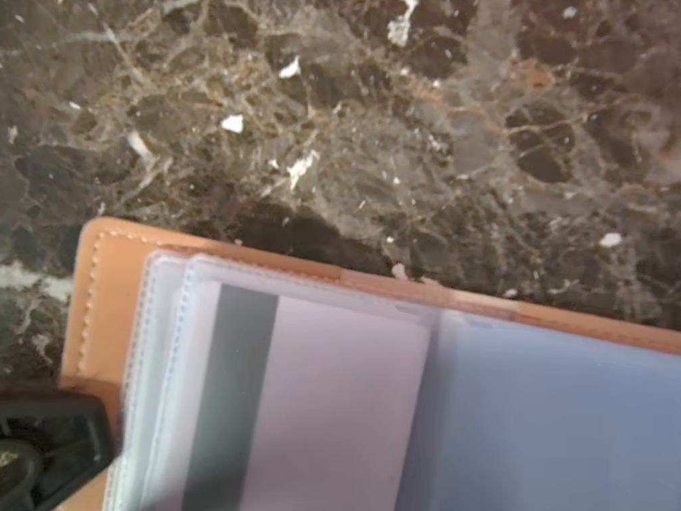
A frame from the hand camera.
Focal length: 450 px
Prompt: Estimate how far from the lens the tan stitched leather-like card holder at column 95, row 318 is.
Response: Around 0.121 metres.

Prompt: Tell me how far into the scene the polished brown marble bench at column 314, row 72 sits, measured from the camera.
Response: Around 0.127 metres.

Prompt: Which sits further from the lens, the spot at column 279, row 437 or the spot at column 285, row 259?
Response: The spot at column 285, row 259.

Prompt: How far is the spot at column 120, row 409 from me, looking through this camera?
Response: Around 0.111 metres.

Prompt: Could you estimate how far the spot at column 404, row 436 is from the camera?
Response: Around 0.102 metres.

Prompt: Along the viewing direction, how far away is the spot at column 552, row 399?
Response: Around 0.102 metres.

